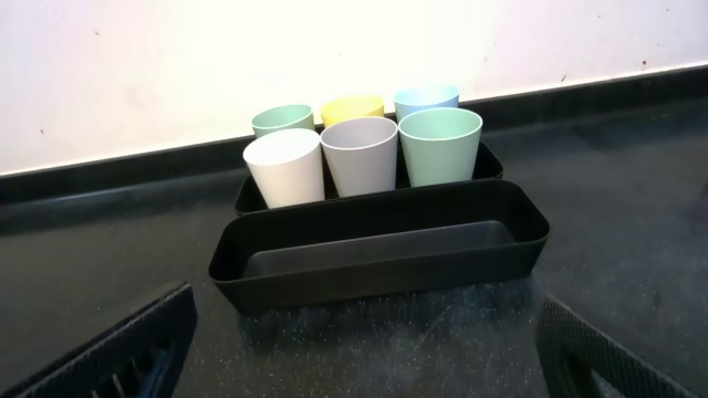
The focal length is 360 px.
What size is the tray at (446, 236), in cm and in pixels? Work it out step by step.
True size: about 26.1 cm
Edge pixels: (210, 265), (546, 223)
Apparent size = sqrt((546 - 210)^2 + (265 - 223)^2) = 339 px
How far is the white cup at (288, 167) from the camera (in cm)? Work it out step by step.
True size: about 6.5 cm
Edge pixels: (251, 173), (321, 162)
Apparent size = sqrt((321 - 251)^2 + (173 - 162)^2) = 71 px
Depth = focal length * true size / apparent size = 360 * 6.5 / 71 = 33.0 cm
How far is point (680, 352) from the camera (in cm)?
21.3
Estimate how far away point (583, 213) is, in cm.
32.8
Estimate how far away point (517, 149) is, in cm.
43.9
